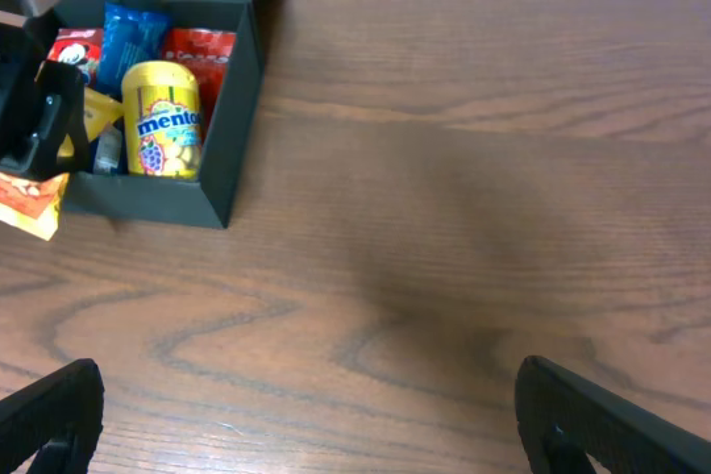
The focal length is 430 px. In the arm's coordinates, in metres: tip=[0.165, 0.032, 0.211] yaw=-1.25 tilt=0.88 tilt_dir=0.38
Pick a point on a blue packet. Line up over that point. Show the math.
Blue packet: pixel (136, 28)
Spot straight below the gripper: (325, 424)
Gap right in the picture ≈ -0.157 m
Gap up in the picture ≈ 0.308 m
Picture right, in the arm's axes = (cos(yaw), sin(yaw)) = (cos(-1.25), sin(-1.25)) = (0.315, -0.949)
Picture up, in the arm's axes = (-sin(yaw), cos(yaw)) = (0.949, 0.315)
Move = gap right × picture right + gap up × picture up = -0.157 × (0.315, -0.949) + 0.308 × (0.949, 0.315) = (0.243, 0.246) m
Goal = tip + move = (0.165, 0.032) + (0.243, 0.246) = (0.408, 0.278) m
Length of the move = √(0.243² + 0.246²) = 0.346 m
Lined up before the move (within 0.02 m)? 0.346 ≥ 0.02, so no
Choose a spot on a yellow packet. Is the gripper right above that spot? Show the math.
Yellow packet: pixel (21, 202)
Spot straight below the gripper: (325, 424)
Gap right in the picture ≈ -0.192 m
Gap up in the picture ≈ 0.126 m
Picture right, in the arm's axes = (cos(yaw), sin(yaw)) = (cos(-1.25), sin(-1.25)) = (0.315, -0.949)
Picture up, in the arm's axes = (-sin(yaw), cos(yaw)) = (0.949, 0.315)
Move = gap right × picture right + gap up × picture up = -0.192 × (0.315, -0.949) + 0.126 × (0.949, 0.315) = (0.059, 0.222) m
Goal = tip + move = (0.165, 0.032) + (0.059, 0.222) = (0.224, 0.254) m
Length of the move = √(0.059² + 0.222²) = 0.230 m
Lined up (within 0.02 m)? 0.230 ≥ 0.02, so no
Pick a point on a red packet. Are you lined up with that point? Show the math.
Red packet: pixel (199, 48)
Spot straight below the gripper: (325, 424)
Gap right in the picture ≈ -0.108 m
Gap up in the picture ≈ 0.308 m
Picture right, in the arm's axes = (cos(yaw), sin(yaw)) = (cos(-1.25), sin(-1.25)) = (0.315, -0.949)
Picture up, in the arm's axes = (-sin(yaw), cos(yaw)) = (0.949, 0.315)
Move = gap right × picture right + gap up × picture up = -0.108 × (0.315, -0.949) + 0.308 × (0.949, 0.315) = (0.258, 0.200) m
Goal = tip + move = (0.165, 0.032) + (0.258, 0.200) = (0.423, 0.232) m
Length of the move = √(0.258² + 0.200²) = 0.326 m
Lined up (within 0.02 m)? 0.326 ≥ 0.02, so no
